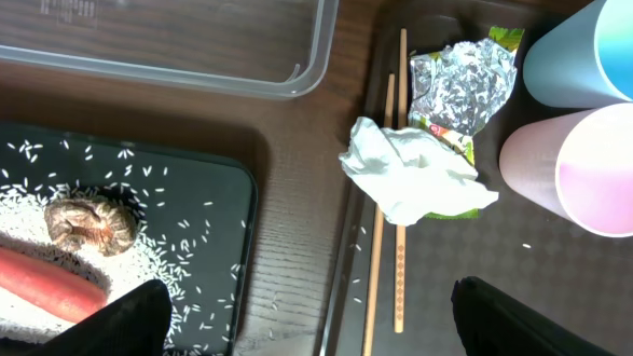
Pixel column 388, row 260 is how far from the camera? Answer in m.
0.283 m
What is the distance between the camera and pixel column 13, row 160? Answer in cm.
26.8 cm
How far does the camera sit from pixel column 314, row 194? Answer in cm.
28.1 cm
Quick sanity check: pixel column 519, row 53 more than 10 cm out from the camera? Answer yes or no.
yes
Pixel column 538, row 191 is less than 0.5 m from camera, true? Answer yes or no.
yes
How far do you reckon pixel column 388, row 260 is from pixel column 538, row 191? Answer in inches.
4.6 in
